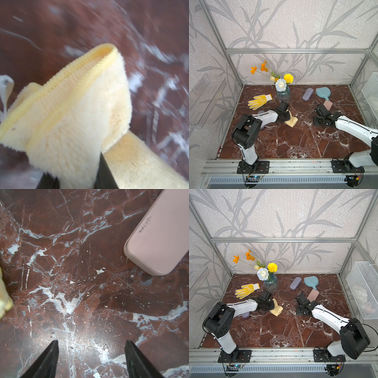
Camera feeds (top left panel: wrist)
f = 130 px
Input: vertical gripper-frame offset to the white tag at (x=0, y=93)? (Unit: cm)
Output: It's 3.7 centimetres up.
Input: How much lateral travel brings the tool tip in line with the white tag at (x=0, y=93)? (Unit: cm)
Output: Best guess: 5.6 centimetres left.
Input: How much more forward travel do the fingers need to be level with the white tag at (x=0, y=93)? (Unit: cm)
Output: 1.8 centimetres from the fingertips.
